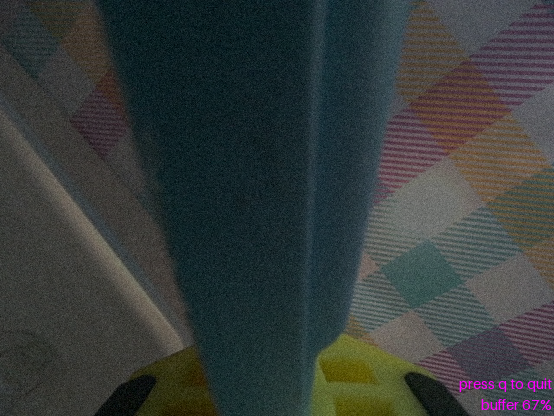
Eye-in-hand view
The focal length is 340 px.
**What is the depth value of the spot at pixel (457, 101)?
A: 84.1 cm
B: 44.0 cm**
B

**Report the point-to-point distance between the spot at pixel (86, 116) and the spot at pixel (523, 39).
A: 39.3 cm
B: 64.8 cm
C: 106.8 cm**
B

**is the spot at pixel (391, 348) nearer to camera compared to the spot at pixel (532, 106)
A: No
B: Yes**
A

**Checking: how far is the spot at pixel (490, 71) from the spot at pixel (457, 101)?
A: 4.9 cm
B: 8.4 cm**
A

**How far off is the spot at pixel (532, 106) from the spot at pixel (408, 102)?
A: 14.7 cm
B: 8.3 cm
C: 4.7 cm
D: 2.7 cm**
A

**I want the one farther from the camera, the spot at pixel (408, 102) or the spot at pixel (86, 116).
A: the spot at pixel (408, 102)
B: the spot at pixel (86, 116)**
B

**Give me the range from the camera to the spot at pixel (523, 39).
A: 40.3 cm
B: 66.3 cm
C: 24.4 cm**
A

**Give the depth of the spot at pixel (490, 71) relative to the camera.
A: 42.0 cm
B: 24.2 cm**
A

